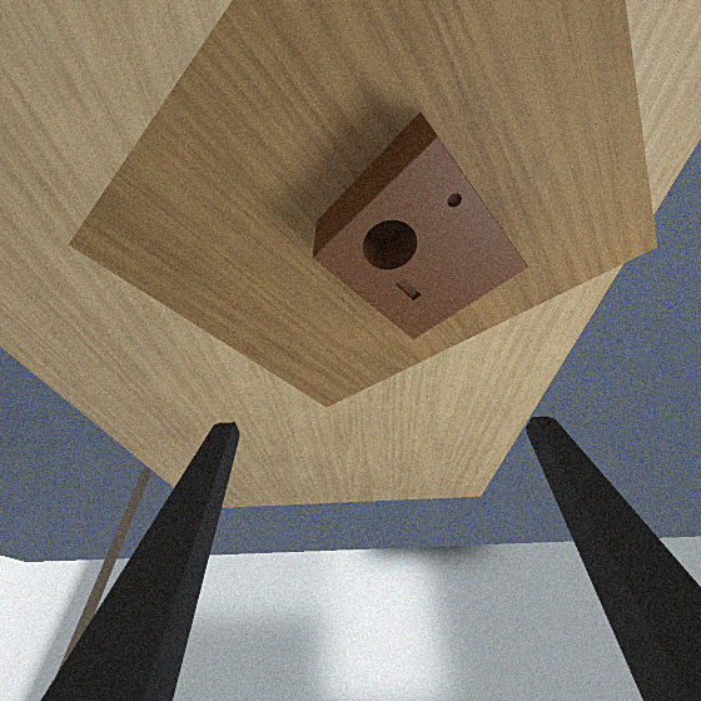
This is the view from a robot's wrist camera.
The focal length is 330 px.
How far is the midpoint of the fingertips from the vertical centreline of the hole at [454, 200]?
Approx. 5 centimetres
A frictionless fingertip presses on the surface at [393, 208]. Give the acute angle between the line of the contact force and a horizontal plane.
Approx. 90 degrees
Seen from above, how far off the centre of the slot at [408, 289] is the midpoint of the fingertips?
Approx. 5 centimetres
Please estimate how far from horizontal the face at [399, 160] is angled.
Approx. 90 degrees
